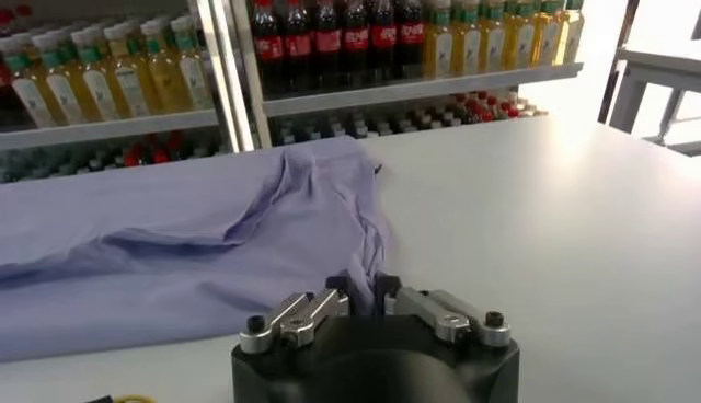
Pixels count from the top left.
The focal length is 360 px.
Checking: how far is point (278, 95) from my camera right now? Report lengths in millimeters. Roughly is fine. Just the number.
916

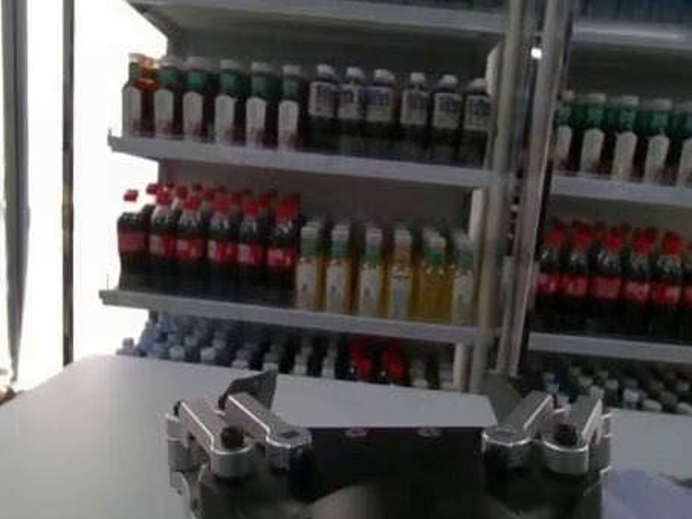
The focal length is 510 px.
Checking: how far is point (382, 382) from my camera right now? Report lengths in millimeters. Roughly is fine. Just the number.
1208

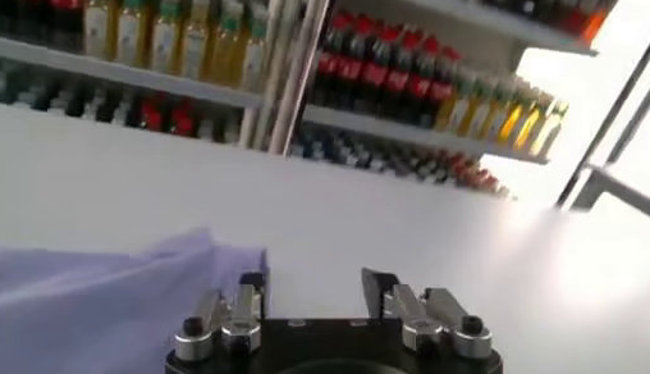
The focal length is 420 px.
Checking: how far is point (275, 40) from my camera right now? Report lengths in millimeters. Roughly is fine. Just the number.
1026

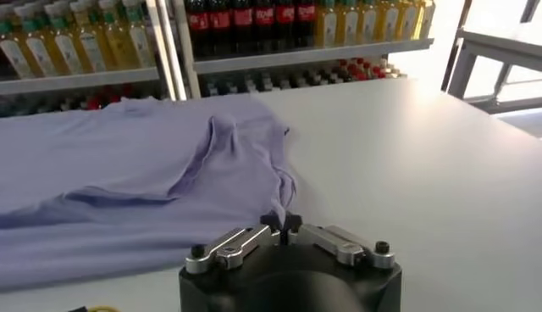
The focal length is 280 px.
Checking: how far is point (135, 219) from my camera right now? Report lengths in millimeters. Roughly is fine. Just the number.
245

